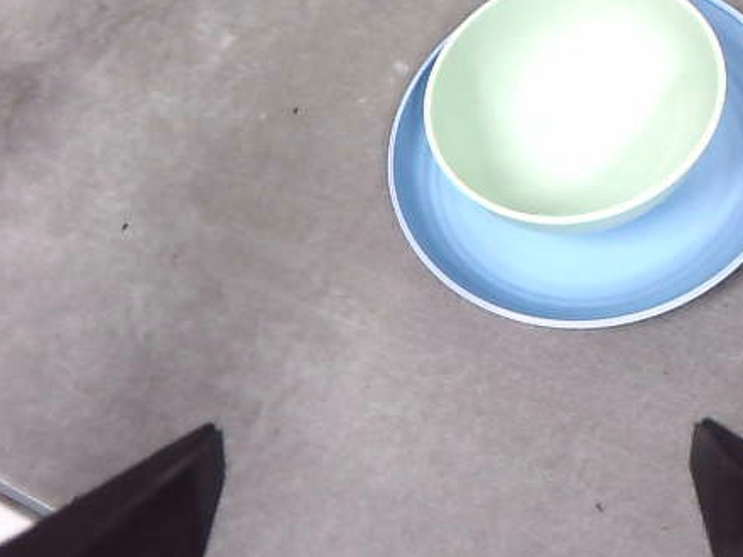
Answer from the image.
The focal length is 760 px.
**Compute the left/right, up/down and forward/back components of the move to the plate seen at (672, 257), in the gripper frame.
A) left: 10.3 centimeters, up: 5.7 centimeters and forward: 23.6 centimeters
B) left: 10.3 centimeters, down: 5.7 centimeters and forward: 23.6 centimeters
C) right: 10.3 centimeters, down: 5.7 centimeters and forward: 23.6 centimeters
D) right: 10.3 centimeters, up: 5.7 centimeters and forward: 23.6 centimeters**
C

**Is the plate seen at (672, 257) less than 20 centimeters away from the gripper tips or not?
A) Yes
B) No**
B

